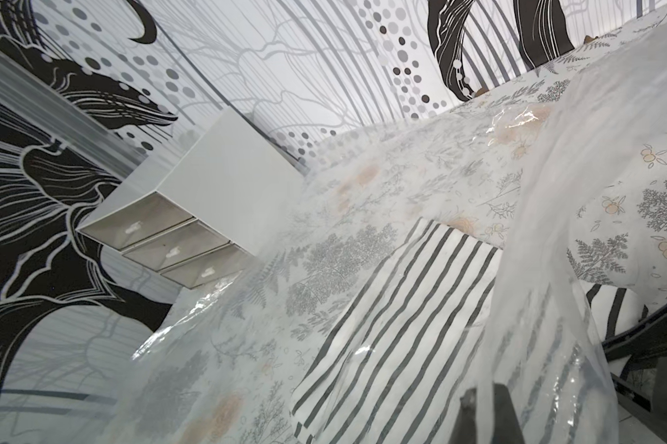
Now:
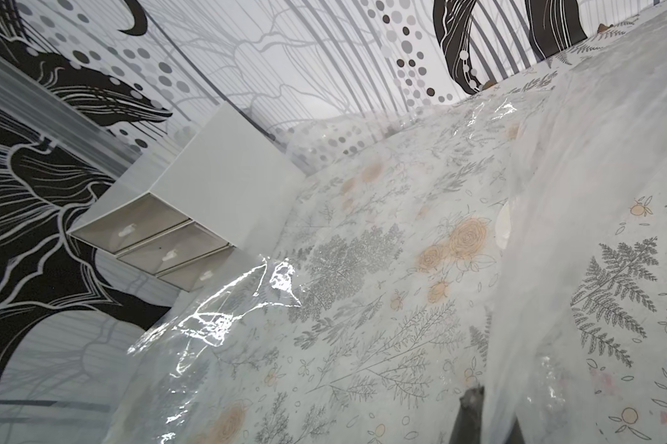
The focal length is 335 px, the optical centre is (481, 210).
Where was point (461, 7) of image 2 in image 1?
[454, 19]
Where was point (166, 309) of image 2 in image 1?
[168, 306]
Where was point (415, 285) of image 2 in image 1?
[405, 279]
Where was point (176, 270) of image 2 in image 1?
[179, 266]
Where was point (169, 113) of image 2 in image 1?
[175, 117]
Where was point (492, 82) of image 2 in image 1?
[484, 90]
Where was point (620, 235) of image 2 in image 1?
[595, 232]
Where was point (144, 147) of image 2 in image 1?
[150, 150]
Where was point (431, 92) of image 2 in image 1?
[426, 99]
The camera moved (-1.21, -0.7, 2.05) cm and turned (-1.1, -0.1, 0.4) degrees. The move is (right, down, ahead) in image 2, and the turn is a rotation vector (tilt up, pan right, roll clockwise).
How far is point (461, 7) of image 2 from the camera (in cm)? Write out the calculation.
In image 1: (454, 19)
Lens distortion: small, but non-square pixels can throw off triangulation
Depth by eye ≈ 44.6 cm
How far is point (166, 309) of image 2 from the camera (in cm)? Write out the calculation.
In image 1: (168, 306)
Lens distortion: small
Corrected for the turn = (168, 306) rotated by (1.1, 0.1, -0.4) degrees = (171, 301)
Parallax in y = 301 − 309 = -8 px, too small to triangulate
Depth by eye ≈ 53.8 cm
